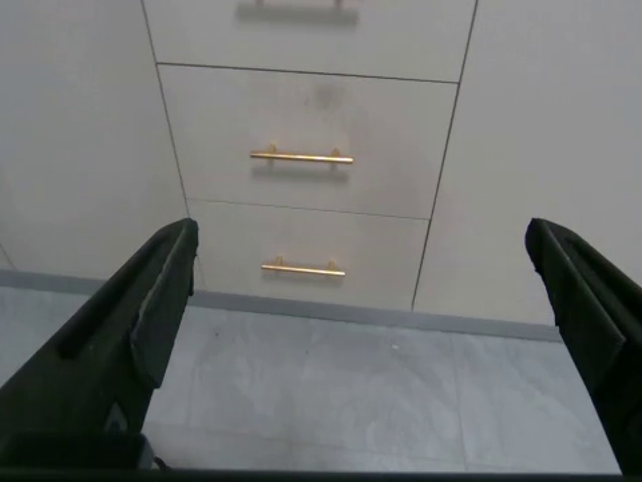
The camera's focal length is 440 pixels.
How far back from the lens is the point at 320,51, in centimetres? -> 56.3 cm
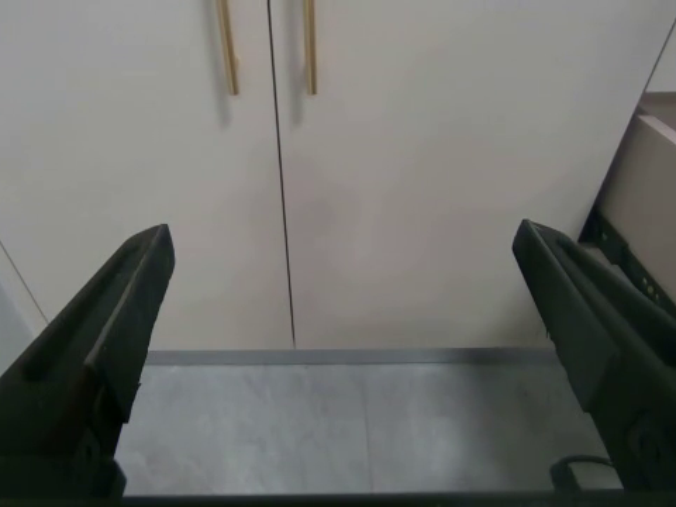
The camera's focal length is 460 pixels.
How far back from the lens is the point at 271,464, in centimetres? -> 76.9 cm
